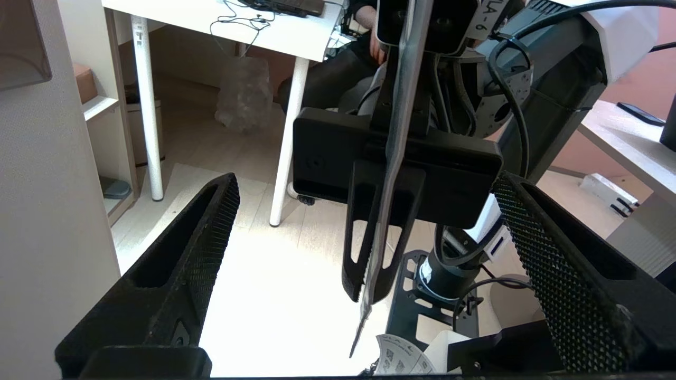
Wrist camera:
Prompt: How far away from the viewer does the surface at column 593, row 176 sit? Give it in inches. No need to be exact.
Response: 95 inches or so.

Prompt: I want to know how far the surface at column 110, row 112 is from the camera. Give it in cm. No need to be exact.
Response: 111 centimeters.

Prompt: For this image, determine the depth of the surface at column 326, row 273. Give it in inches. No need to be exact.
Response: Maybe 52 inches.

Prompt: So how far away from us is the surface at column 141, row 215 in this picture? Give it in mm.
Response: Close to 1295 millimeters.

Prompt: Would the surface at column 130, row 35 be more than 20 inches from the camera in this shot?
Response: Yes.

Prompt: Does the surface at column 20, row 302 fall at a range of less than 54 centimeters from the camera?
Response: Yes.

